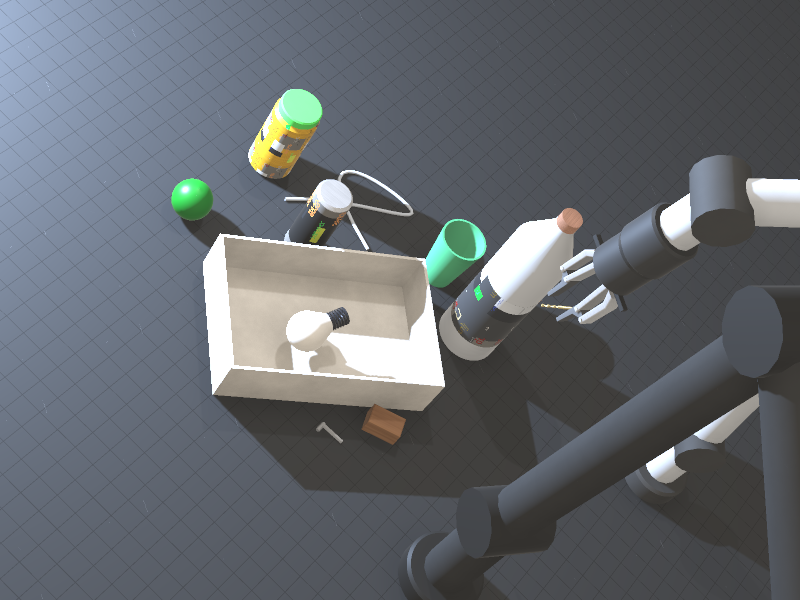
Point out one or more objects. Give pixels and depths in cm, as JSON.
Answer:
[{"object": "can", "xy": [321, 214], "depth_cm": 207.9}, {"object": "jar", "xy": [285, 133], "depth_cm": 213.2}]

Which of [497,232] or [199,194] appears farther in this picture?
[497,232]

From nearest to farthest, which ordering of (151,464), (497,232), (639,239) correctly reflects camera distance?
(639,239) < (151,464) < (497,232)

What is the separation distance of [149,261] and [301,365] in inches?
9.66

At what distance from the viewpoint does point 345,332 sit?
2.136 meters

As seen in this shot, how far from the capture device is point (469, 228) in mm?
2213

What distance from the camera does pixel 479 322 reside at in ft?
6.991

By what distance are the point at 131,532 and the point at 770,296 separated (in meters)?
0.863

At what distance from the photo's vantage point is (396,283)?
7.239 ft

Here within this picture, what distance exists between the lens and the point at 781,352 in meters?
1.357

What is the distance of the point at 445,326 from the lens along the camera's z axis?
219.3cm

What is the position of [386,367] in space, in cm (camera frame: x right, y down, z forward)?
(-1.9, 9.3, 213.4)

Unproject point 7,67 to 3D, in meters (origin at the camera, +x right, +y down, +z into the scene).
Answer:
(-0.539, -0.319, 2.131)

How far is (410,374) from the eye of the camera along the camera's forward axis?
7.038 ft

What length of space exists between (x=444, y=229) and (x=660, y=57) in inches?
29.12

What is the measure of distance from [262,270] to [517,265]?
0.357m

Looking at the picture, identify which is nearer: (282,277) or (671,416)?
(671,416)

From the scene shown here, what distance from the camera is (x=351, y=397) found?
2.061 meters
